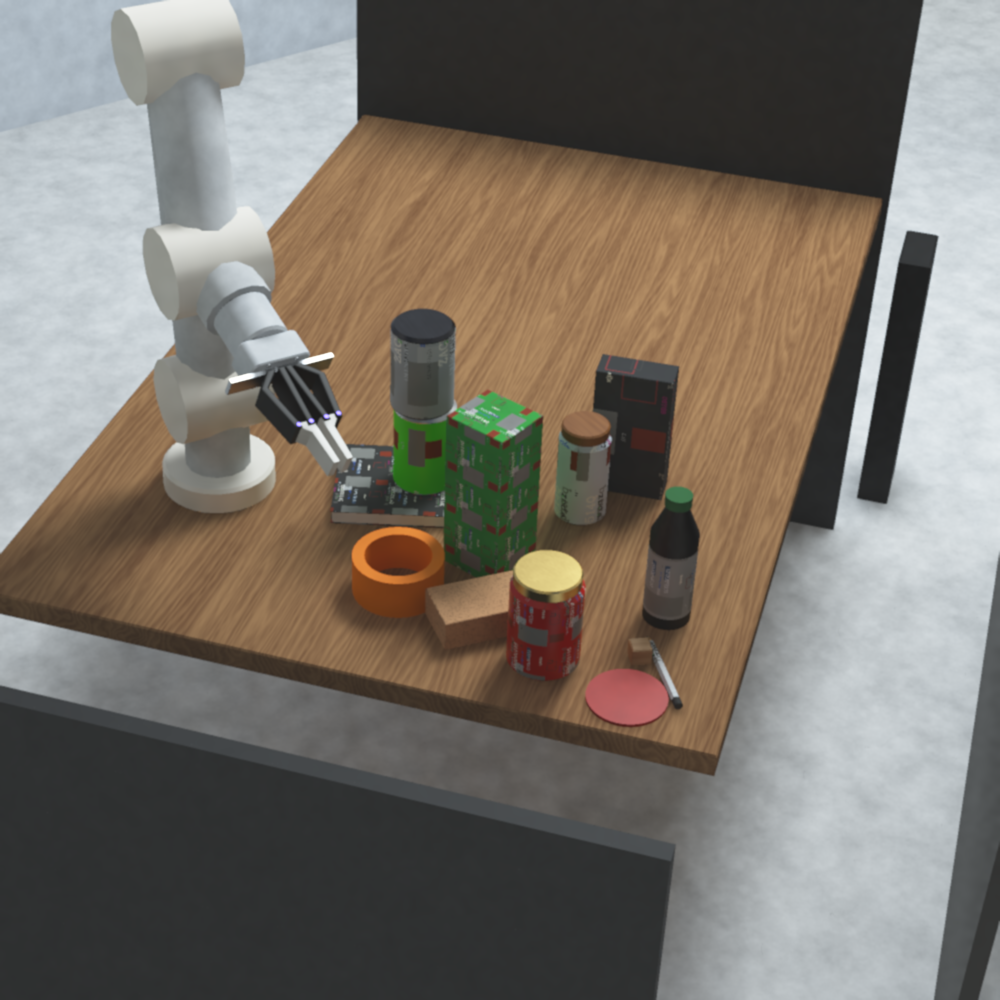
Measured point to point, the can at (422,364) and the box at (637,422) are 0.27 m apart.
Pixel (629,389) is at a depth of 2.29 m.
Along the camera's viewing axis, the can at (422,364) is 2.22 m out.
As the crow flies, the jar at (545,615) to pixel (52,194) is 2.60 m.
